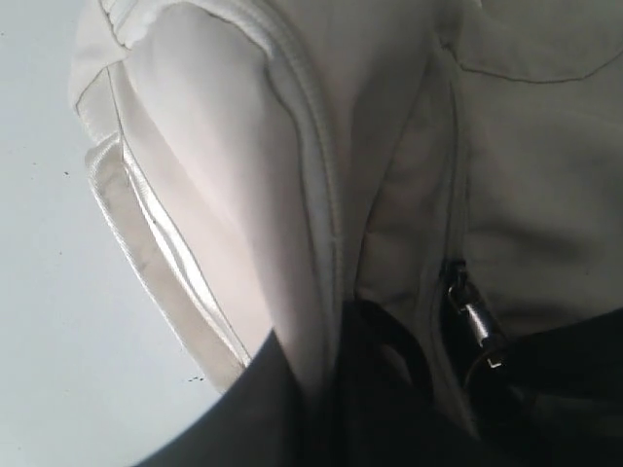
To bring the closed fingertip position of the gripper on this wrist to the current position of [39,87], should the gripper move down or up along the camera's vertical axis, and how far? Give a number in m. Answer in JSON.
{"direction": "up", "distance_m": 0.118}

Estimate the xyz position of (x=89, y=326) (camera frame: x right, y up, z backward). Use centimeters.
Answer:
(-14.1, -7.3, -30.9)

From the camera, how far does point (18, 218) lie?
0.324m

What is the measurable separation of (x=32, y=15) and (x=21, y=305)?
0.199 meters

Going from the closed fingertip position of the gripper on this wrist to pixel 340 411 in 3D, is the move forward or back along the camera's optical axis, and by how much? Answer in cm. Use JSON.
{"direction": "back", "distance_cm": 4.5}

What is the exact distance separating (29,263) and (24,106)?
0.353 feet

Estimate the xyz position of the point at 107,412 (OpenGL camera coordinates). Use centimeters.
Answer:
(-12.5, -12.4, -30.0)

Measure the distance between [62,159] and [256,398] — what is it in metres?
0.299

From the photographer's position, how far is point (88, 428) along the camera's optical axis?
300 mm

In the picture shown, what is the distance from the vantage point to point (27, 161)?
328 millimetres

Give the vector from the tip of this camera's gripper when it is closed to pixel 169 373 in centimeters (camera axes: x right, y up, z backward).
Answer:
(-8.8, -6.7, -17.7)

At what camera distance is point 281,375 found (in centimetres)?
8.4

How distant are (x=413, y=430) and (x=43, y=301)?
31.1 centimetres

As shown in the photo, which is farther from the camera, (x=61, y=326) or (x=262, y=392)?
(x=61, y=326)

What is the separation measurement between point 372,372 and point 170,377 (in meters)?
0.244

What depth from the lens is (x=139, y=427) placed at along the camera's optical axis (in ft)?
0.972

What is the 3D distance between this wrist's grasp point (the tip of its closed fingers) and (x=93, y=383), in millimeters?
241

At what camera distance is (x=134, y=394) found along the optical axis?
0.300 metres

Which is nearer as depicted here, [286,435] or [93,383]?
[286,435]

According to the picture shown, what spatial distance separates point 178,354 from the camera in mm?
296

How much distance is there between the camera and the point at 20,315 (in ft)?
1.032

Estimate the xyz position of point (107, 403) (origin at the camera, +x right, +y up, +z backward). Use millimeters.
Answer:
(-126, -119, -301)

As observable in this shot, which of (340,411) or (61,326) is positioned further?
(61,326)

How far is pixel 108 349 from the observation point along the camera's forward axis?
12.03 inches

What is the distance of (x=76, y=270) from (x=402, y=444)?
30.0cm
